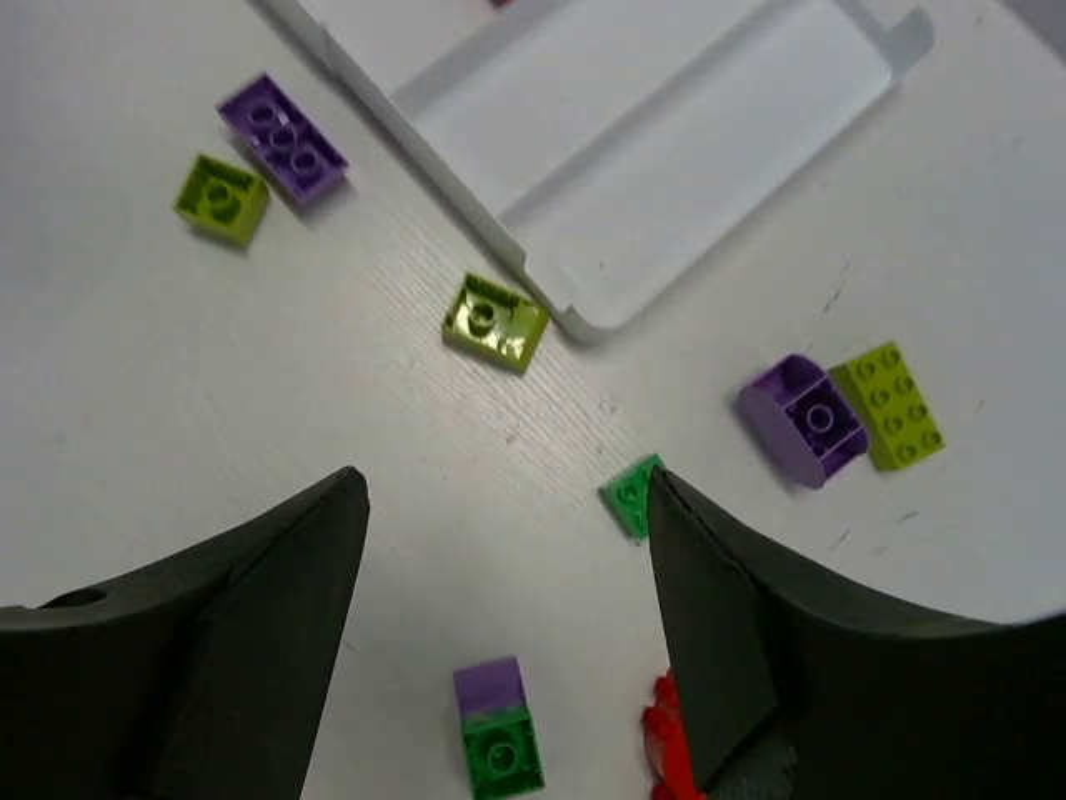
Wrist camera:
> will need to grip the purple lego at pixel <801, 417>, how wide is it
Use inches.
1.9
> What does the purple brick at pixel <490, 687> measure across? Use inches.
1.2
> What distance separates the square green four-stud brick at pixel <623, 492> from the camera? Use inches.
13.0
